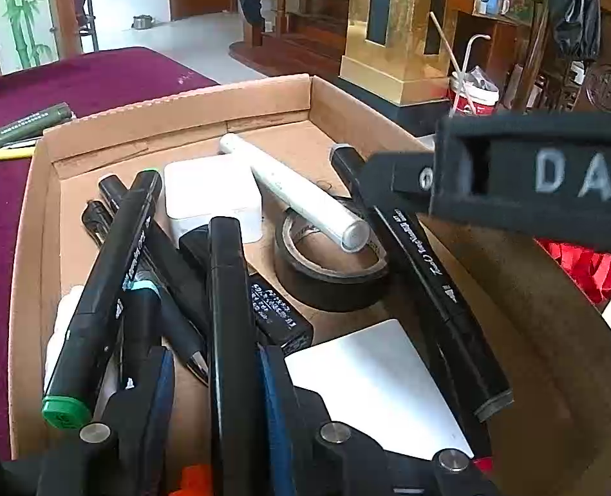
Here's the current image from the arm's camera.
**Question:** Is the spot at pixel (302, 305) or the spot at pixel (315, 165) the nearer one?
Options: the spot at pixel (302, 305) | the spot at pixel (315, 165)
**Answer:** the spot at pixel (302, 305)

**Question:** Relative to the camera, is the spot at pixel (419, 93) nearer than the spot at pixel (503, 273)?
Options: Yes | No
**Answer:** No

**Question:** closer to camera: the spot at pixel (389, 123) or the spot at pixel (300, 95)?
Options: the spot at pixel (389, 123) | the spot at pixel (300, 95)
**Answer:** the spot at pixel (389, 123)

**Question:** How far into the scene is the spot at pixel (252, 246), counting from the camera?
Options: 44 millimetres | 21 millimetres | 192 millimetres | 92 millimetres
**Answer:** 192 millimetres

**Question:** What's the spatial distance between the spot at pixel (503, 273) and the spot at pixel (252, 246)?
Options: 212 millimetres | 124 millimetres | 73 millimetres
**Answer:** 124 millimetres

**Question:** how far away is the spot at pixel (419, 93) from the spot at pixel (302, 305)
Options: 2029 millimetres | 7568 millimetres | 3918 millimetres | 14618 millimetres
**Answer:** 2029 millimetres

